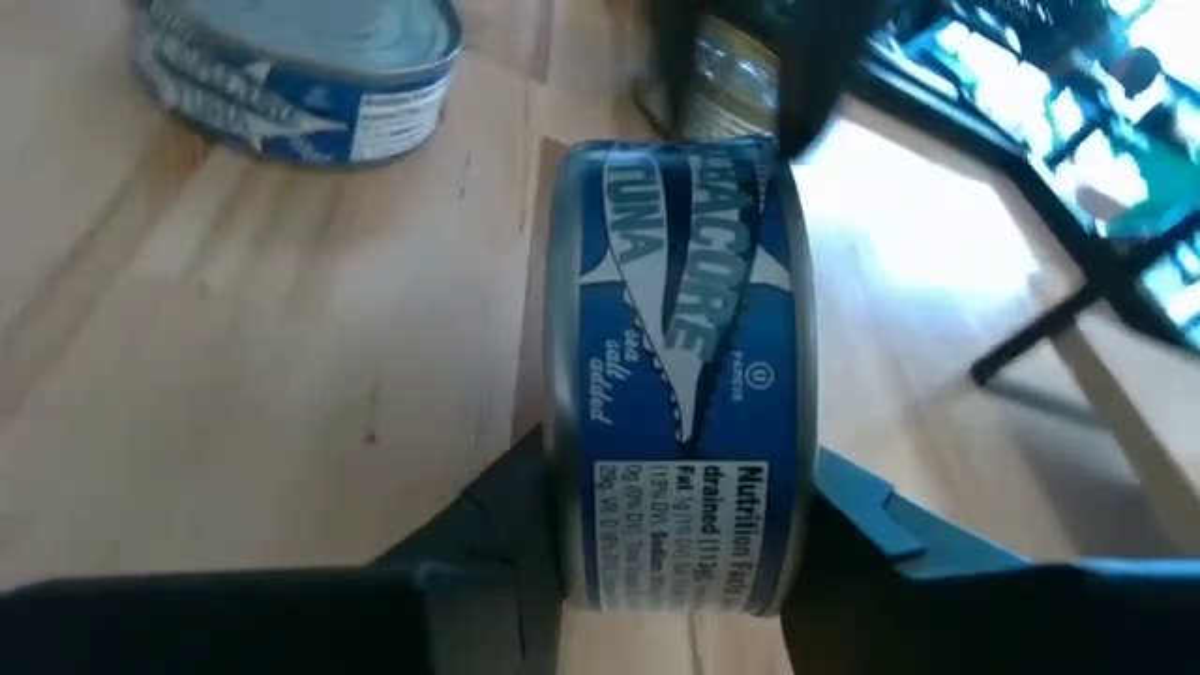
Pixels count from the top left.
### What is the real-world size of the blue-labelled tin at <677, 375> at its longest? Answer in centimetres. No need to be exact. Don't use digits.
seven centimetres

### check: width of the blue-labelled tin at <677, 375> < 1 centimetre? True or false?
false

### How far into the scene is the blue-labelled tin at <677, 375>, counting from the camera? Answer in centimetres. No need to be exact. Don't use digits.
seven centimetres

